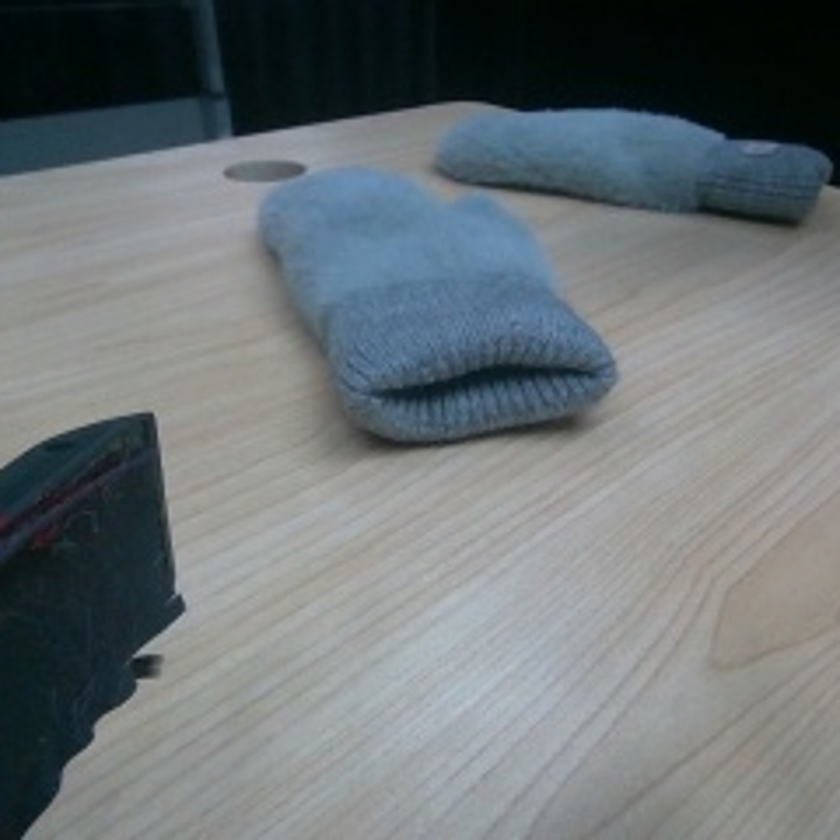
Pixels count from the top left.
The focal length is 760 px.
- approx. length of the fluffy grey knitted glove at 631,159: 210 mm.
